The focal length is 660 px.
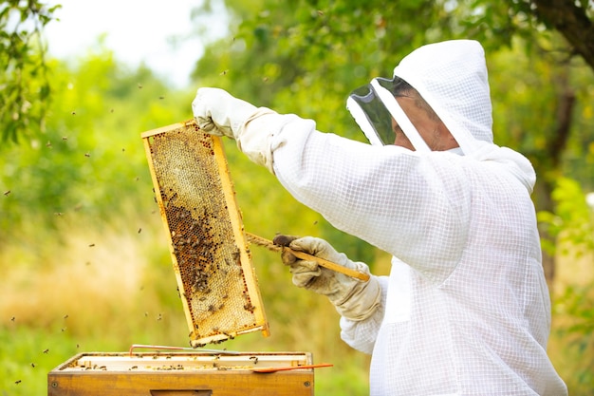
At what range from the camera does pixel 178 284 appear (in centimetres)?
272

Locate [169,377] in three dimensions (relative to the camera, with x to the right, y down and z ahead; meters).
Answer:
(-0.46, 0.64, 2.38)

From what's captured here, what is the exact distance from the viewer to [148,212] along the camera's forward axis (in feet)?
31.3

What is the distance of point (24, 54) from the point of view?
13.7ft

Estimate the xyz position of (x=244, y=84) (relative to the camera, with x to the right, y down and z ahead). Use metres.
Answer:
(-0.93, -2.01, 11.73)

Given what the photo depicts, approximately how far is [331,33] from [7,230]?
7.23 metres

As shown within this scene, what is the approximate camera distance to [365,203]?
2.31 meters

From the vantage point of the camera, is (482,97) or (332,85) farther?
(332,85)

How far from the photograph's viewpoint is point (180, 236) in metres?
2.76

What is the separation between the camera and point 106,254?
8672mm

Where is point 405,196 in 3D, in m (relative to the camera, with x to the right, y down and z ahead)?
(0.38, -0.01, 2.32)

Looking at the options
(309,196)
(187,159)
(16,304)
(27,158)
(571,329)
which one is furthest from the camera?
(27,158)

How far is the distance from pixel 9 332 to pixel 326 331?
4.13 m

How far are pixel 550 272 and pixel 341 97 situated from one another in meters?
4.23

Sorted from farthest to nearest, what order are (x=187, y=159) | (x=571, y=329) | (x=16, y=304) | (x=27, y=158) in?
(x=27, y=158)
(x=16, y=304)
(x=571, y=329)
(x=187, y=159)

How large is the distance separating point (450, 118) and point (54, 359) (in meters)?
6.45

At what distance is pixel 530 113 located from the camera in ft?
30.6

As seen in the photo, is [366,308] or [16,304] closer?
[366,308]

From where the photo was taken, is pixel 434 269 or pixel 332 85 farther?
pixel 332 85

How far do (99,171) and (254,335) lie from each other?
194 inches

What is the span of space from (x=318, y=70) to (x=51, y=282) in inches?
187

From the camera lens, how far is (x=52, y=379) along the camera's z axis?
2.38 meters

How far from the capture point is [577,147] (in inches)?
446
